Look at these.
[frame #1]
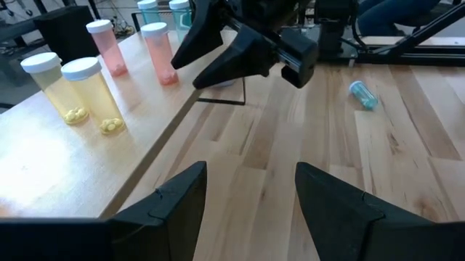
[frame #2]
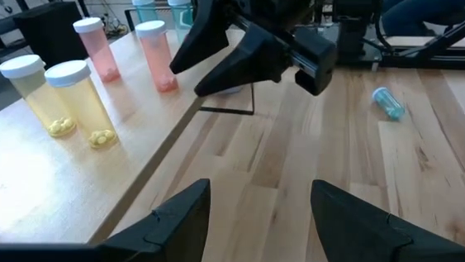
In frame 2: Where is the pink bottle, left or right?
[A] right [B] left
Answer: [B]
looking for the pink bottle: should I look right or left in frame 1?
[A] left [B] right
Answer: [A]
